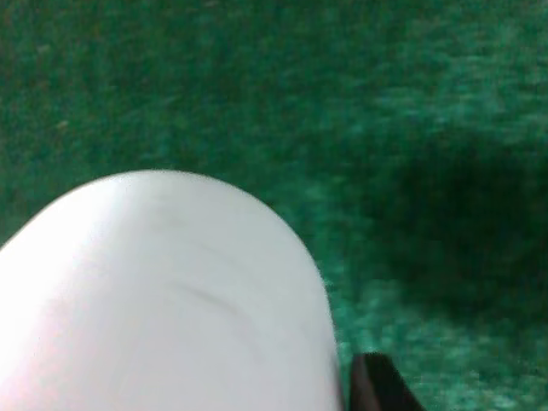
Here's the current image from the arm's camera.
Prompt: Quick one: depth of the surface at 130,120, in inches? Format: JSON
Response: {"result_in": 10.2}

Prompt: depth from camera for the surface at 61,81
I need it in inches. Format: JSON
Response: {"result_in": 10.3}

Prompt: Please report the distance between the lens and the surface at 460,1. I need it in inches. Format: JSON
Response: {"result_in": 9.0}

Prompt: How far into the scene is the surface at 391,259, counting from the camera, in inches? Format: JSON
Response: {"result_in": 10.1}

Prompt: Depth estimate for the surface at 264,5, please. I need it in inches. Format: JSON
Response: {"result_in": 9.5}

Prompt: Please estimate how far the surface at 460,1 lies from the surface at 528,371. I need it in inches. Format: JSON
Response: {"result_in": 5.1}

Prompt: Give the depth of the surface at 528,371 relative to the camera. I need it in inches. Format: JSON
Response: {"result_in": 10.1}

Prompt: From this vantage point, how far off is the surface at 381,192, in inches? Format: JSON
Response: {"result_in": 9.8}

